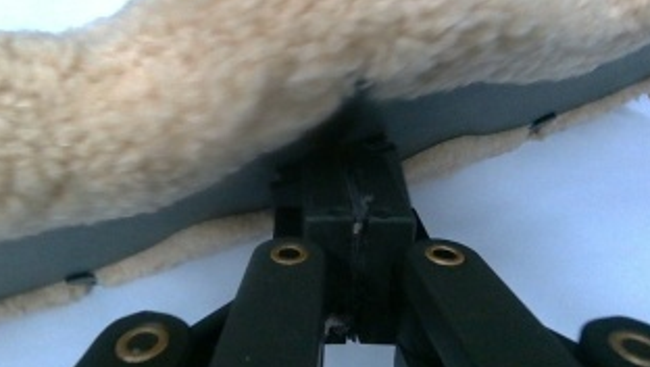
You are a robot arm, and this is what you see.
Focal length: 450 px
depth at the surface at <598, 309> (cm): 16
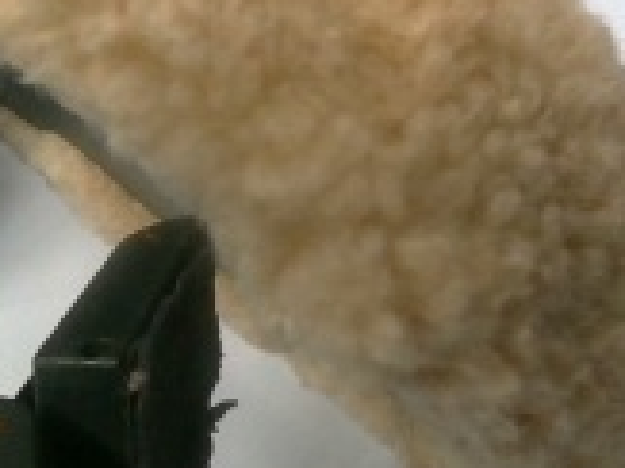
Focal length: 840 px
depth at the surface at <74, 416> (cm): 7
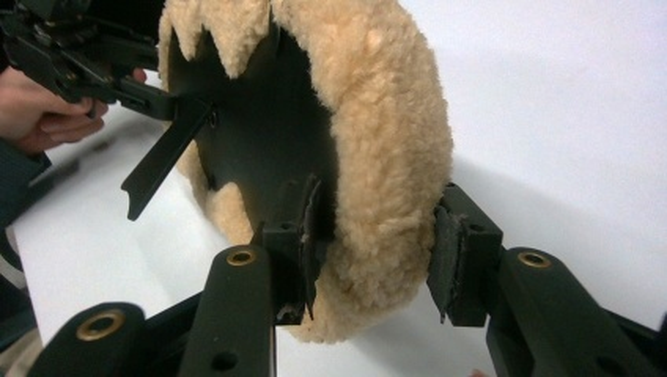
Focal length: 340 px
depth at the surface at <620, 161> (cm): 19
